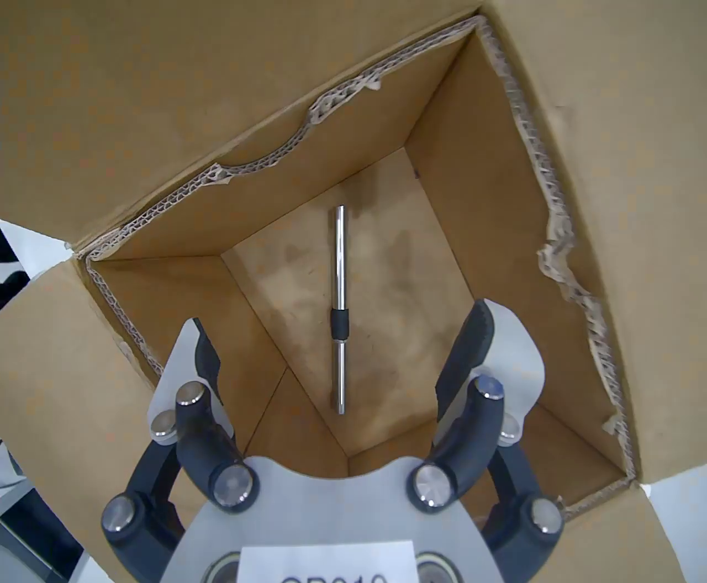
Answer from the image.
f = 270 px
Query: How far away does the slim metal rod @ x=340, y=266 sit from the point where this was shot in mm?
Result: 270
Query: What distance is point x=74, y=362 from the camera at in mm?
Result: 136
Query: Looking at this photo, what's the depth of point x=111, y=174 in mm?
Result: 111
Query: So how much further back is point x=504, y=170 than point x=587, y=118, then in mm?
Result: 31
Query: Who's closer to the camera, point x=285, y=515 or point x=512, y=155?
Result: point x=285, y=515
